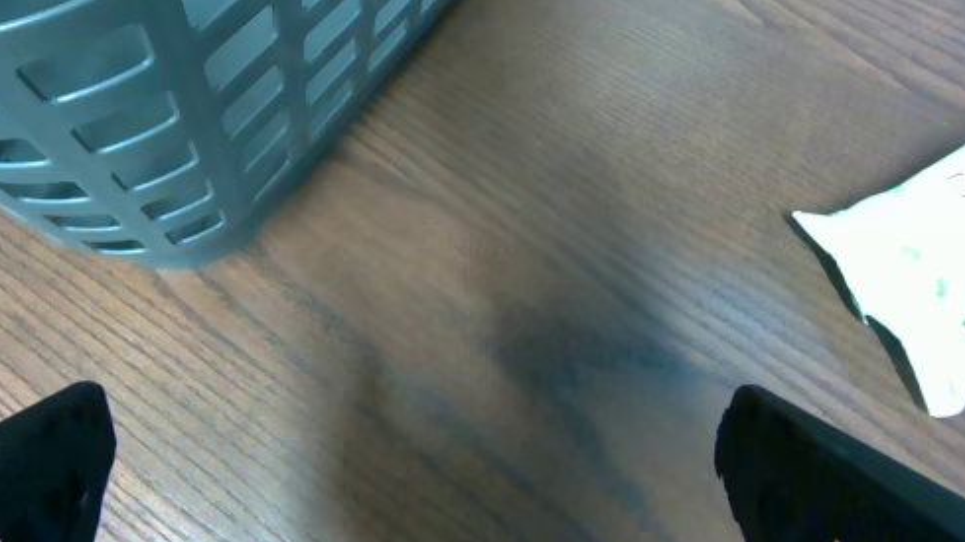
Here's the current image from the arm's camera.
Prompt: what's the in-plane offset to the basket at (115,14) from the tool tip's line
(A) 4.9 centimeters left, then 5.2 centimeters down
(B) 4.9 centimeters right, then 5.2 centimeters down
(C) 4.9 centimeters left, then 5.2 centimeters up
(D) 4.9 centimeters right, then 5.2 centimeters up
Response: C

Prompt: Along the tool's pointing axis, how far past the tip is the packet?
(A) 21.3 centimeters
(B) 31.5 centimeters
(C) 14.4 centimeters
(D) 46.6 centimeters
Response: C

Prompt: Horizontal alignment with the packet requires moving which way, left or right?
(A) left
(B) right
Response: B

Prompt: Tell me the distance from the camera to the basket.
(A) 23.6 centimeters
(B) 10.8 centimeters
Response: B

